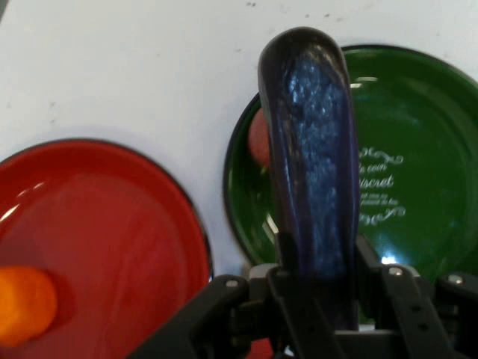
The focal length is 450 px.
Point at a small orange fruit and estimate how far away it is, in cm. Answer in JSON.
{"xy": [25, 305], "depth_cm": 35.7}
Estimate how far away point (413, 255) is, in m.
0.35
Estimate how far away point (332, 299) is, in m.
0.17
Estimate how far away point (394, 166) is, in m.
0.37
